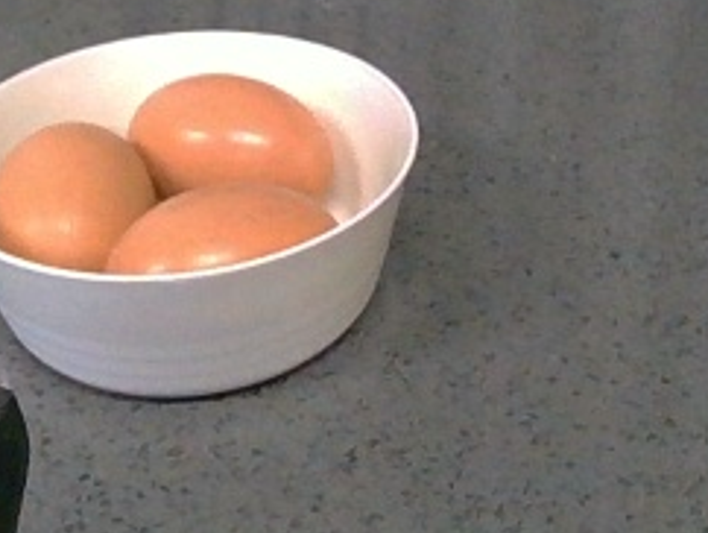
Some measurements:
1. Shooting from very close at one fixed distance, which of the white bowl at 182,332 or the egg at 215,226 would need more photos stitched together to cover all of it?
the white bowl
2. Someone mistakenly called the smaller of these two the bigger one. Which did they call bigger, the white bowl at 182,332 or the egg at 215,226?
the egg
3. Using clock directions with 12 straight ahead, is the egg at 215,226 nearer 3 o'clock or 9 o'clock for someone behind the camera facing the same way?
9 o'clock
